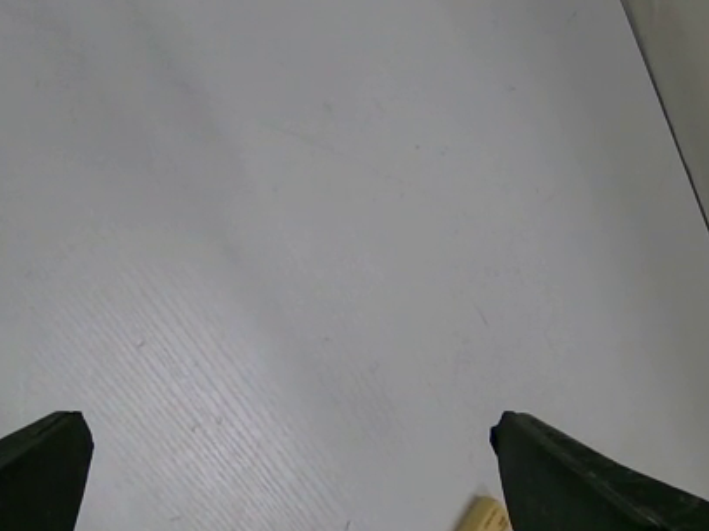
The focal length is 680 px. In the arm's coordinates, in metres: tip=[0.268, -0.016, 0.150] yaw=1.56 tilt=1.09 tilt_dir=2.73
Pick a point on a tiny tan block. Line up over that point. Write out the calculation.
Tiny tan block: at (481, 528)
Spot straight below the gripper: (87, 414)
Error right in the picture: about 0.215 m
Error up in the picture: about -0.068 m
Picture right, in the arm's axes = (cos(yaw), sin(yaw)) = (cos(1.56), sin(1.56)) = (0.011, 1.000)
Picture up, in the arm's axes = (-sin(yaw), cos(yaw)) = (-1.000, 0.011)
Move = error right * picture right + error up * picture up = 0.215 * (0.011, 1.000) + (-0.068) * (-1.000, 0.011) = (0.070, 0.214) m
New position = tip + move = (0.268, -0.016) + (0.070, 0.214) = (0.338, 0.198) m
Length of the move = sqrt(0.070^2 + 0.214^2) = 0.225 m
Lined up before moving (within 0.02 m)? 0.225 >= 0.02, so no
